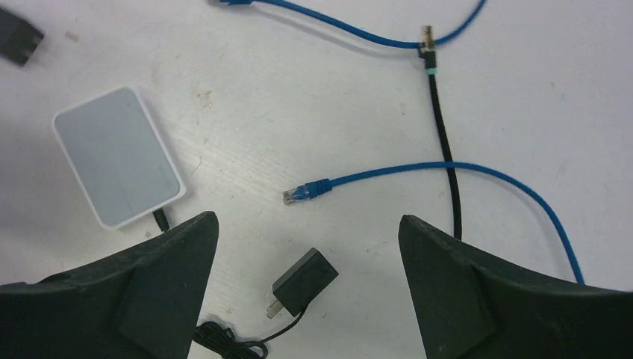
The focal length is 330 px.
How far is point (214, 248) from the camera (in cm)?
14.5
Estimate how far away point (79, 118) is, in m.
0.275
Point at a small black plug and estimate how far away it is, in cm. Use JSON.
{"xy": [297, 287], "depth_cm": 25.3}
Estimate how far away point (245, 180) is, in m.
0.289
